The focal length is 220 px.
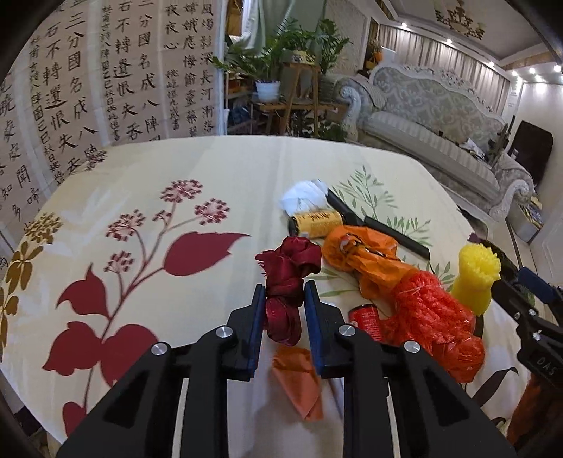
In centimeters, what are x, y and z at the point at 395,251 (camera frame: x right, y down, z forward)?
(9.6, 1.2, 17.0)

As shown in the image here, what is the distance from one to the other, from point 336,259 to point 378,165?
0.265m

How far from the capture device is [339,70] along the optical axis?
2.611 metres

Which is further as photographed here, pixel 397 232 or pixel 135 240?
pixel 397 232

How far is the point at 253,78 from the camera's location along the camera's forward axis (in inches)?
42.56

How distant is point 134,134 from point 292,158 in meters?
0.793

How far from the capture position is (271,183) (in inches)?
10.93

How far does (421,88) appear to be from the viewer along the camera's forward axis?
1.421m

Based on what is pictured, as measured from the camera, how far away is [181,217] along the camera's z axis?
219 millimetres

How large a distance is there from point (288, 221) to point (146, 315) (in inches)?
6.14

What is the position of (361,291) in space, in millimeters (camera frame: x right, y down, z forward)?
(64, 45, 169)

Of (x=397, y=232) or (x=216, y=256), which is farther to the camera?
(x=397, y=232)

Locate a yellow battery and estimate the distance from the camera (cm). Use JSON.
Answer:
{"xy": [317, 222], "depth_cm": 19.9}

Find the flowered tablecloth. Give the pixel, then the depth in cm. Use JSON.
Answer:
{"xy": [158, 197], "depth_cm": 24.0}

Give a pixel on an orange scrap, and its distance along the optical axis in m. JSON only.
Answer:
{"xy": [299, 381], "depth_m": 0.112}

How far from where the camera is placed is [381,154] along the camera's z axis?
39.4 centimetres

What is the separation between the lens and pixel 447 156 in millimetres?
1168

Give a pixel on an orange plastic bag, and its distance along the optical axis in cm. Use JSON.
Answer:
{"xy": [359, 247], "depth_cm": 15.8}

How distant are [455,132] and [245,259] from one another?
7.552ft

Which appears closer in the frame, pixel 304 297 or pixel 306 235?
pixel 304 297

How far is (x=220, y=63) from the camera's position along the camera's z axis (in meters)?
0.767
